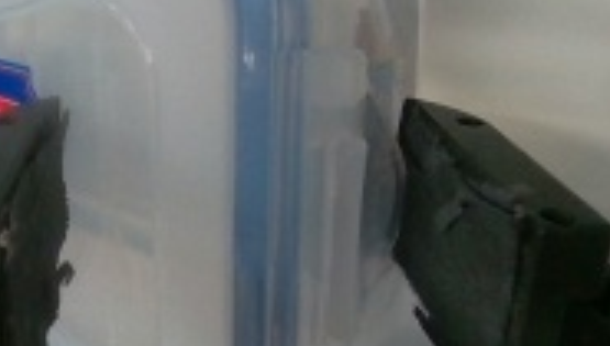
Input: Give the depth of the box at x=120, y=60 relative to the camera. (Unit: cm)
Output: About 8.6 centimeters.
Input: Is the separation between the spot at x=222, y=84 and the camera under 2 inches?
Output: No.
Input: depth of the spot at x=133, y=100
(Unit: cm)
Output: About 8.6 centimeters.
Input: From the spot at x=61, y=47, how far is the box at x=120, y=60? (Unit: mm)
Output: About 13 millimeters.
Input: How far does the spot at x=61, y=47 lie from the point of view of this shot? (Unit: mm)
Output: About 93 millimeters.
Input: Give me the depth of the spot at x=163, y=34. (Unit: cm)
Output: About 8.0 centimeters.
